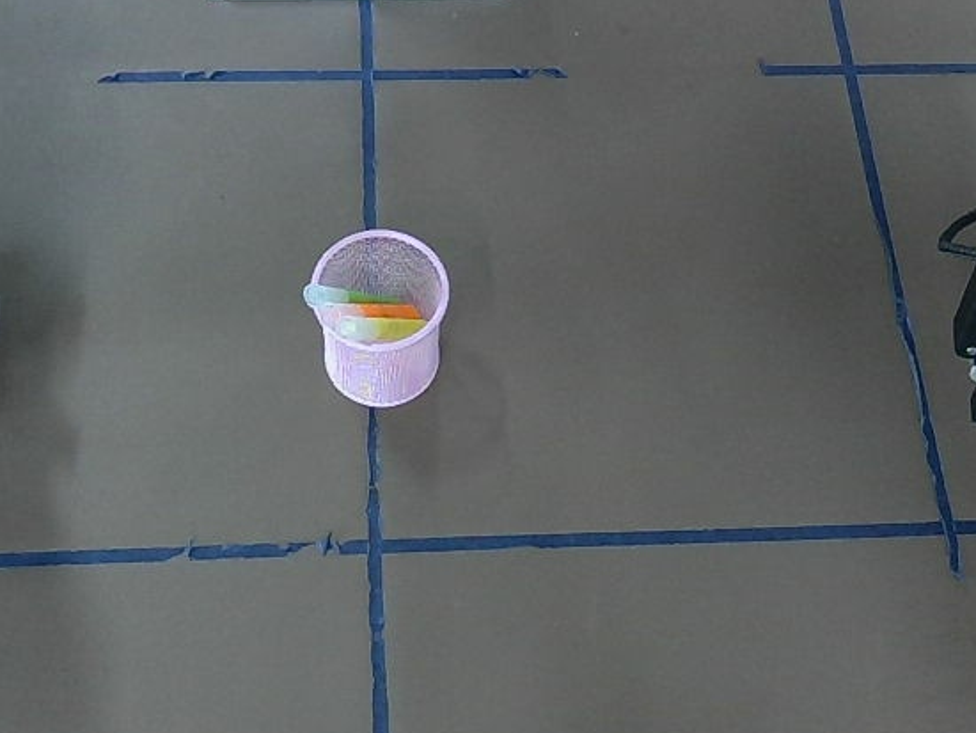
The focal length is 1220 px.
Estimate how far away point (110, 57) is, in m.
0.992
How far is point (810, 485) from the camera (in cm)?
86.5
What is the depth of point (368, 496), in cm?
84.9
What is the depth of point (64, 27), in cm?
100.8
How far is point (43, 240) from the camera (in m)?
0.919
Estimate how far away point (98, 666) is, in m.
0.790
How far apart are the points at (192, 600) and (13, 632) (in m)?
0.117
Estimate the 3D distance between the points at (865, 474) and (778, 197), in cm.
23.6
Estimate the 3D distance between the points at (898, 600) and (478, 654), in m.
0.291
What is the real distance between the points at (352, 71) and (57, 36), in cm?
24.4
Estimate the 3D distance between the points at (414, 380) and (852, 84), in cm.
45.8
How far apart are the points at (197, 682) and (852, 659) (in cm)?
43.1
